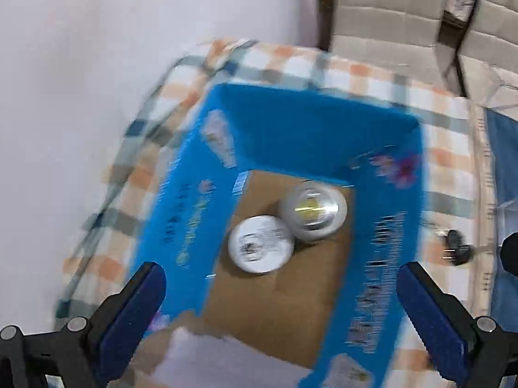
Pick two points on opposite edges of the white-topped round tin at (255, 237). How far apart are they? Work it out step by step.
True span: about 6.5 cm
Edge pixels: (245, 219), (274, 270)
Span in pixels = sqrt((274 - 245)^2 + (270 - 219)^2) = 59 px
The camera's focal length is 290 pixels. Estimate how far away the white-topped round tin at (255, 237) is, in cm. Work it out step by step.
Distance = focal length * true span / span in pixels = 290 * 6.5 / 59 = 31.9 cm
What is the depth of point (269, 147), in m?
0.354
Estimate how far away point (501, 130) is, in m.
0.371
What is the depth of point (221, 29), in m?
0.498
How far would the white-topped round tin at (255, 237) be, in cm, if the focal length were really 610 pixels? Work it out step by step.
Distance = focal length * true span / span in pixels = 610 * 6.5 / 59 = 67.2 cm
